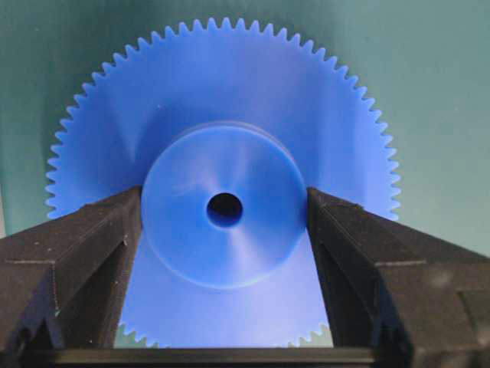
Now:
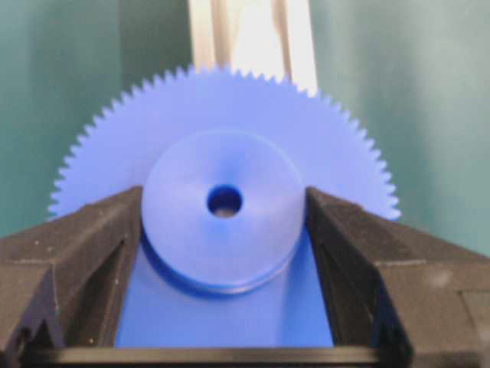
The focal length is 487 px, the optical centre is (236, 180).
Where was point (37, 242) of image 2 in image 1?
on the gripper
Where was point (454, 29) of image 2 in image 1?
out of view
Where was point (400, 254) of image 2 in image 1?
on the gripper
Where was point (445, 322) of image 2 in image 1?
on the gripper
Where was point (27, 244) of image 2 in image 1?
on the gripper
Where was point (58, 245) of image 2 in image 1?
on the gripper
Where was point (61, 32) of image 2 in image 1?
out of view
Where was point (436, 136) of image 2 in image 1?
out of view
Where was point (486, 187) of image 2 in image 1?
out of view
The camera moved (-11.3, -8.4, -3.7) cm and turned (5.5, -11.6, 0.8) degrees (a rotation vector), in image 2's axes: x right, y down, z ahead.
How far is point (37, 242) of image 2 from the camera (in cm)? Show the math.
Same point in image 1: it moves with the camera, so can't triangulate
Estimated depth ≈ 10.7 cm
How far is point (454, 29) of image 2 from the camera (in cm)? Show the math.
Same point in image 1: out of view, so can't triangulate
Estimated depth ≈ 20.9 cm
